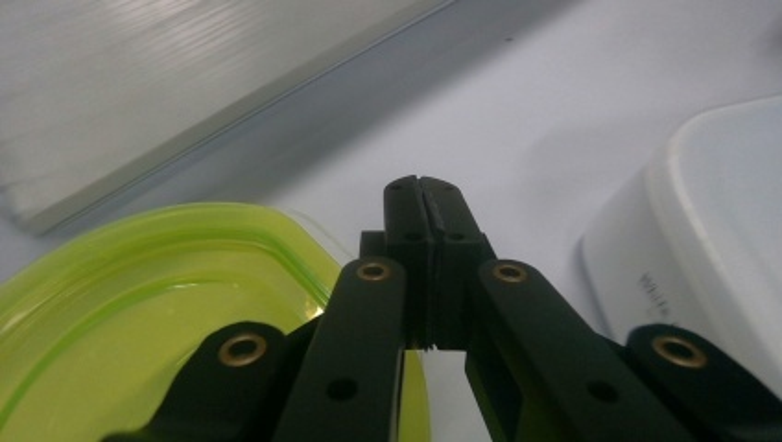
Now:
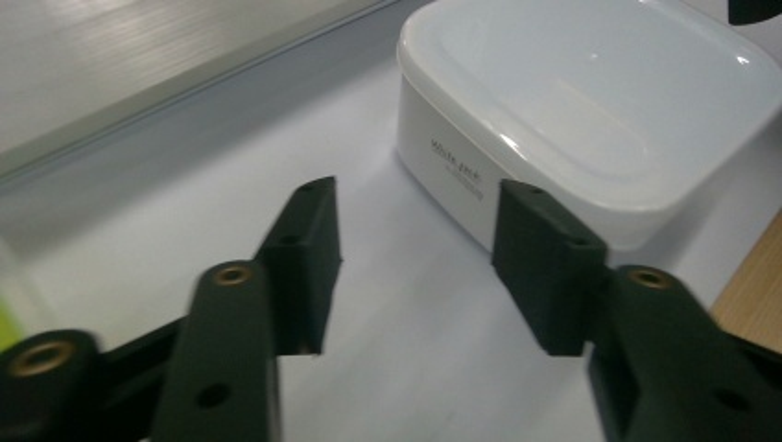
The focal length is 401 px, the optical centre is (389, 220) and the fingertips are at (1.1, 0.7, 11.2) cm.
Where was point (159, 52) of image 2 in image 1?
[230, 65]
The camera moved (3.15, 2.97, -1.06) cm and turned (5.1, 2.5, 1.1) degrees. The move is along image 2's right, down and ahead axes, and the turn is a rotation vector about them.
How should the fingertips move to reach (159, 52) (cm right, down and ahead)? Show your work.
Same point in image 1: (230, 65)
Lens distortion: small
Without the rotation = (230, 65) rotated by (-5.1, -2.5, -1.1) degrees = (212, 106)
Shift in y = 106 − 52 = 54 px
Pixels from centre = 106 − 220 = -114 px
Depth = (focal length × move down − pixels from centre × move ahead) ÷ shift = (401 × 2.97 − (-114) × (-1.06)) ÷ 54 = (1190.97 − 120.84) ÷ 54 = 1070.13 ÷ 54 = 19.8 cm
Right of the camera ≈ -11.5 cm
Down from the camera ≈ -8.4 cm
Offset = (right, down, depth) − fingertips = (-11.5, -8.4, 19.8) − (1.1, 0.7, 11.2) = (-12.6, -9.1, 8.6) cm
Would closing now pinch that exact spot? no
